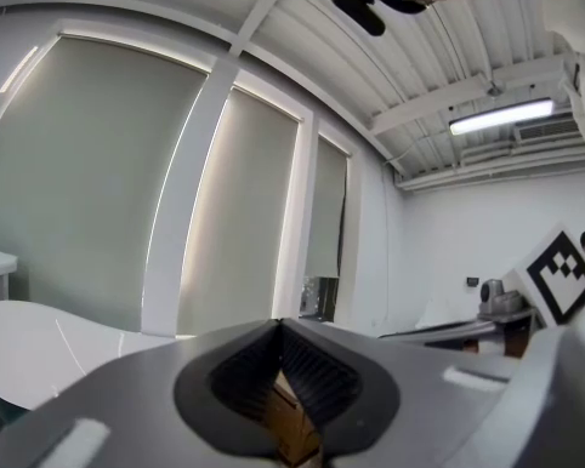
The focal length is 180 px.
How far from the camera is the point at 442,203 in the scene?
2411 millimetres

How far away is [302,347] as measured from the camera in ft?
0.27

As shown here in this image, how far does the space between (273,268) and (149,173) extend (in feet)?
3.75

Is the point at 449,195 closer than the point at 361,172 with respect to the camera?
No

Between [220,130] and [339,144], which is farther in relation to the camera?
[339,144]

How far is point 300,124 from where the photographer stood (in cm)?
172.5

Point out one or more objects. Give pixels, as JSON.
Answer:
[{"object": "tub", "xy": [26, 342]}]

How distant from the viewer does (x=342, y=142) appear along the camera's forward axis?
6.613 ft

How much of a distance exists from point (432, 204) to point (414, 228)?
1.616ft

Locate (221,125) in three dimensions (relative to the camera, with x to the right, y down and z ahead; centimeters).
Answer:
(-54.8, -85.0, 124.1)

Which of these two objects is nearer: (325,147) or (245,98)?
(245,98)

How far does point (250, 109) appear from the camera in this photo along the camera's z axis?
139.8 cm

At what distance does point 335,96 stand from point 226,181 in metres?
1.39

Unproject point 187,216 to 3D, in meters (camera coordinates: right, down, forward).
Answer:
(-0.613, -0.103, 0.974)

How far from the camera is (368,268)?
206.3 cm

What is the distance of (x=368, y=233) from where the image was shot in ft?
6.83

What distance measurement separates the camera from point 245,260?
1.35 meters

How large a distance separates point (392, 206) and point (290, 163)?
1.80 meters
